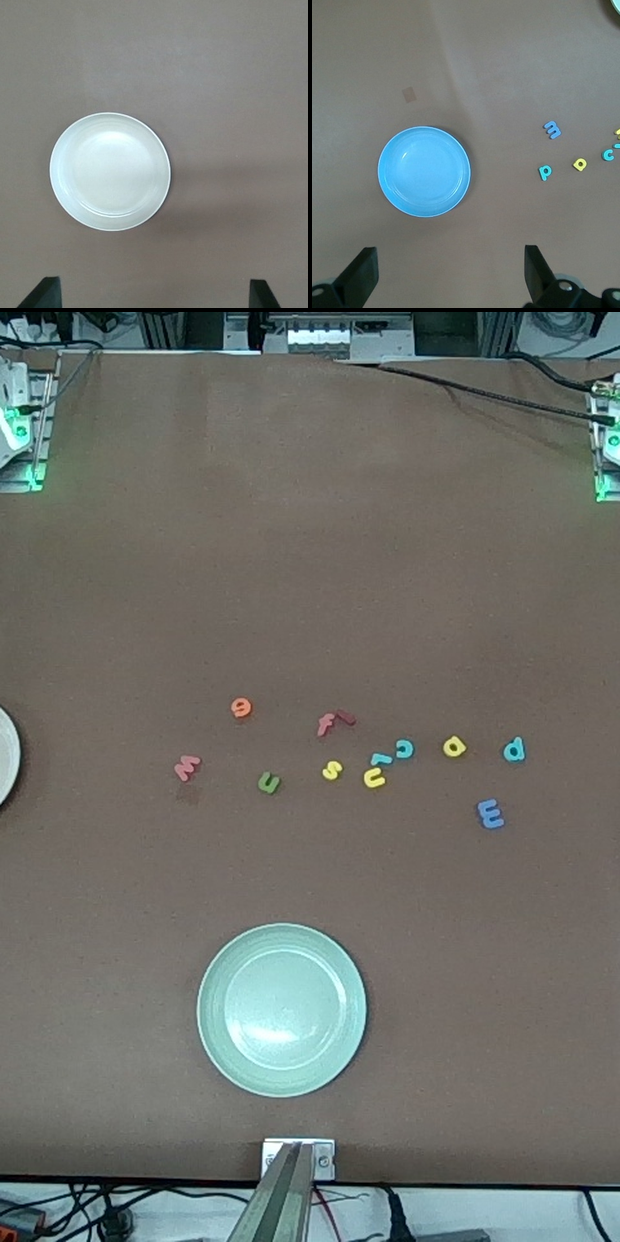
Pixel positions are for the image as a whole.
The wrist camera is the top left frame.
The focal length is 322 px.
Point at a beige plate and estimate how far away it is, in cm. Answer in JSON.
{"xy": [111, 171], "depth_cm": 54.6}
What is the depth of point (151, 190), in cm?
54.5
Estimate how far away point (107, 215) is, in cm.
55.2
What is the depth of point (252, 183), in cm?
55.5
